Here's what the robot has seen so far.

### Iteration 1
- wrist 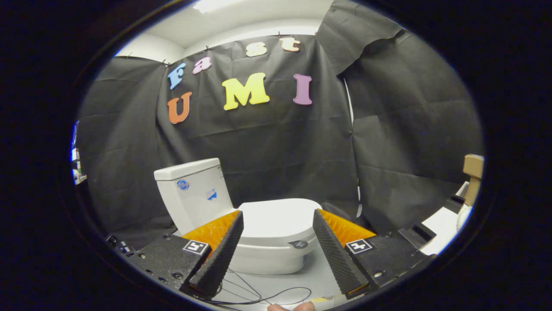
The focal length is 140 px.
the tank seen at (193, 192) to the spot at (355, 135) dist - 108 centimeters
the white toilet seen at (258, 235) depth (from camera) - 37 centimeters

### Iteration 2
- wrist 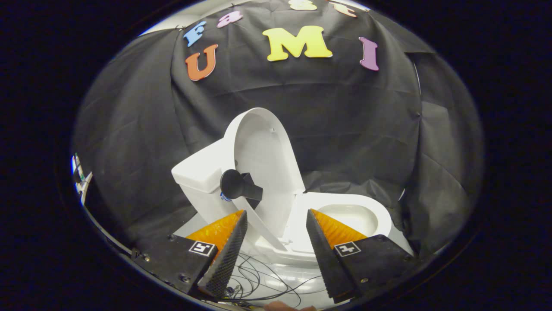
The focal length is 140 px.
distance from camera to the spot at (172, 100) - 82 centimeters
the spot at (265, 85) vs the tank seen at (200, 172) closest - the tank seen at (200, 172)
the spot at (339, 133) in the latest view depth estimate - 89 centimeters
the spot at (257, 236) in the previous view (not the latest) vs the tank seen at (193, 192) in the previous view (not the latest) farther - the tank seen at (193, 192) in the previous view (not the latest)
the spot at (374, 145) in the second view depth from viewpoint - 85 centimeters
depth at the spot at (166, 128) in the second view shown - 83 centimeters
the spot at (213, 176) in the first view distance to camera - 63 centimeters
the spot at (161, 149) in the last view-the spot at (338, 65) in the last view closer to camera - the spot at (338, 65) in the last view
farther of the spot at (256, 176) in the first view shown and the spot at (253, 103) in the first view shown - the spot at (256, 176) in the first view shown
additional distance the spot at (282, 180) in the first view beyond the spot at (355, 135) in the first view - 27 centimeters
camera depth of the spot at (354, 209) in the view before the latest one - 102 centimeters
